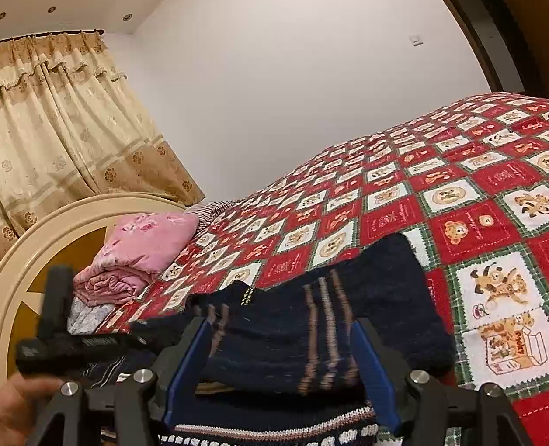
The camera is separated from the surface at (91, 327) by 777 millimetres.
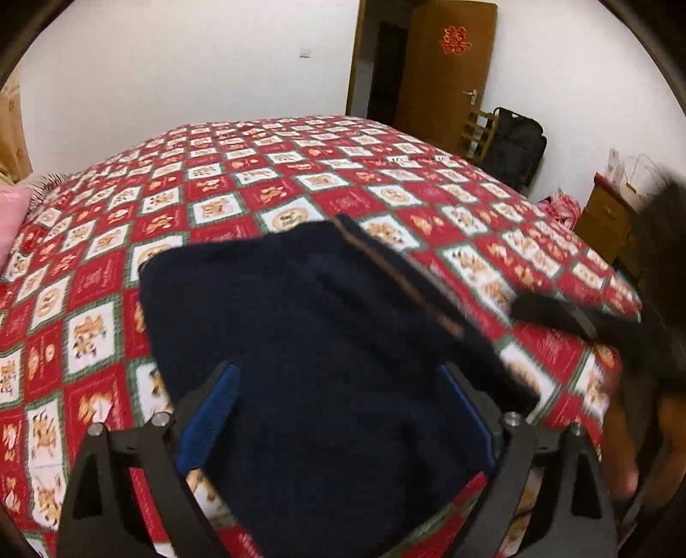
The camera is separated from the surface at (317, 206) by 390 millimetres.
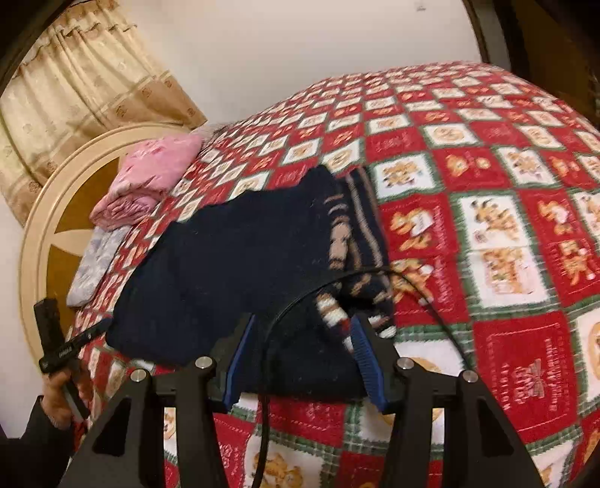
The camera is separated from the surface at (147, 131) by 1044 millimetres.
